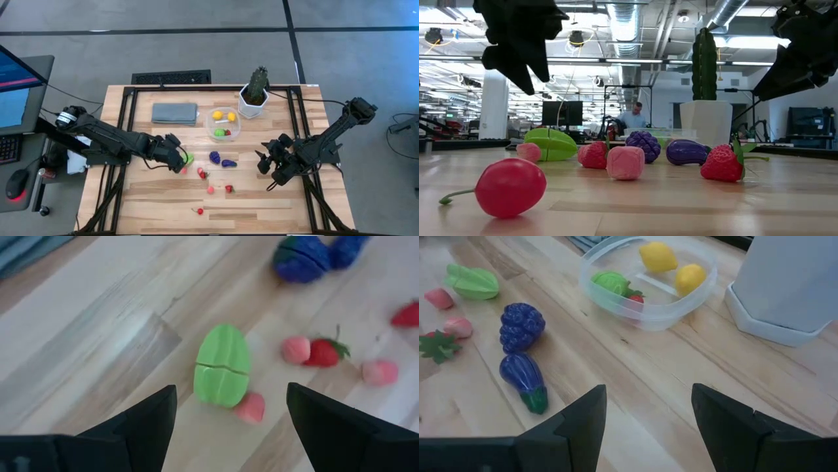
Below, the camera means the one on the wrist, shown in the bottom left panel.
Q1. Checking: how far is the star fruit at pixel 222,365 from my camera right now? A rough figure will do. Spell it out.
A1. One hundred eighty millimetres

